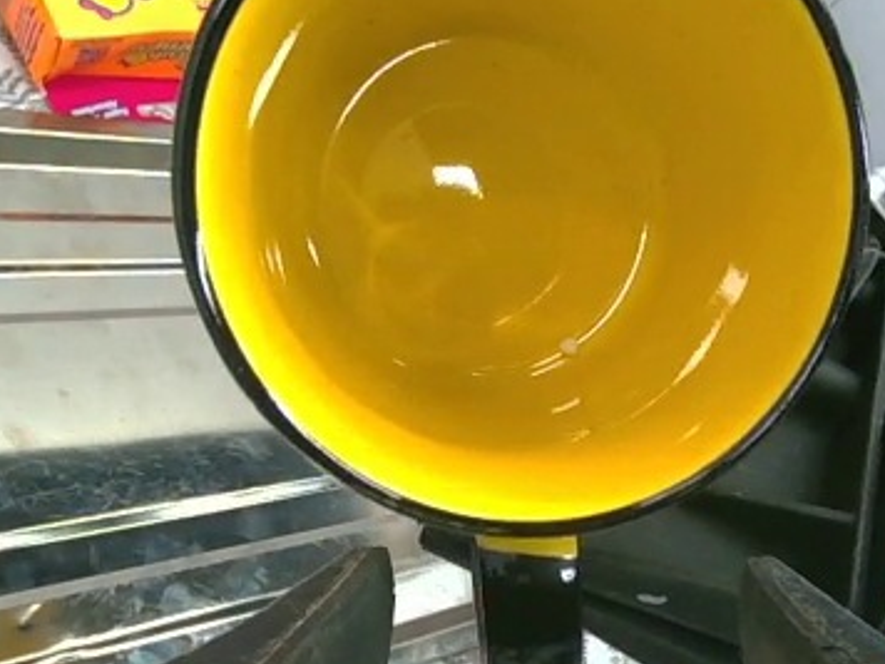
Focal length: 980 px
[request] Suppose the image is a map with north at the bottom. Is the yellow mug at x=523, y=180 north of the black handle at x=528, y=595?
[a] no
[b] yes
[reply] a
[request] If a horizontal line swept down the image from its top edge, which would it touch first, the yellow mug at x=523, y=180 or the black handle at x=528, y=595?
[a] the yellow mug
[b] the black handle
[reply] a
